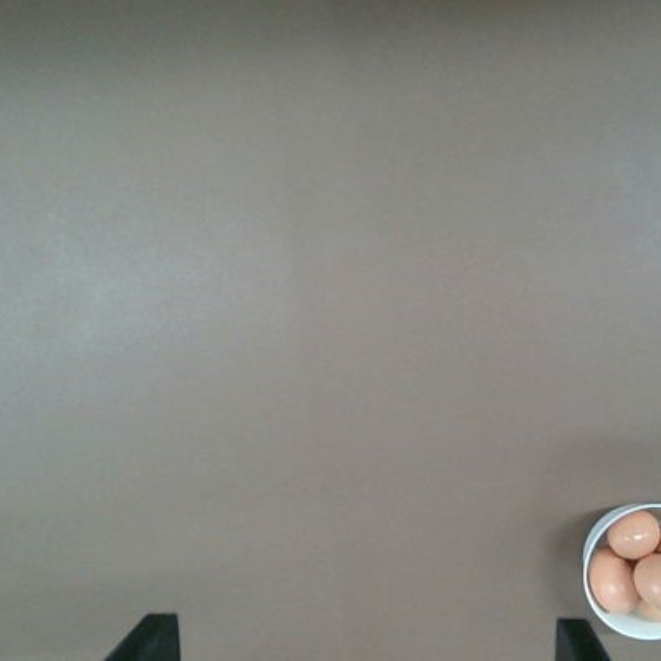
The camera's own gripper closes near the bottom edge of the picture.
**Question:** How far is the bowl located at (633, 627) in front of your fingers, counting only the gripper's forward direction?
**Answer:** 35.6 cm

**Question:** How far off are the gripper fingertips from the egg located at (633, 536)?
**Answer:** 41.9 cm

**Question:** Left/right offset of the bowl located at (633, 627) with respect to the end effector?
**Answer:** 19.9 cm to the right

